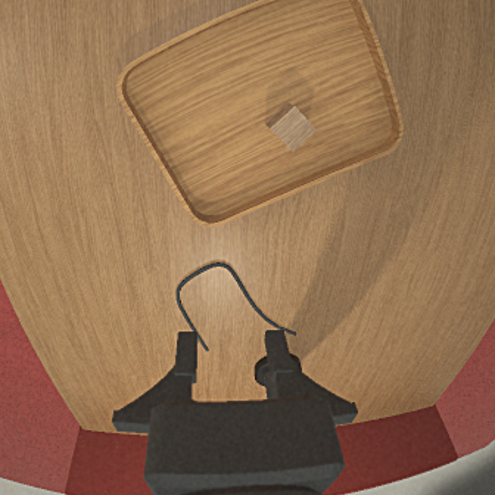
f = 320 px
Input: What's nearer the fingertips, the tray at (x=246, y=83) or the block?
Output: the block
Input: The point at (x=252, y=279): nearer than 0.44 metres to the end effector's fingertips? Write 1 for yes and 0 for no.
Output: 1
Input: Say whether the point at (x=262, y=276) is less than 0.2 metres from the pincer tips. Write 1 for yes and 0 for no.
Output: 0
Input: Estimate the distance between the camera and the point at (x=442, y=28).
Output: 0.259 metres
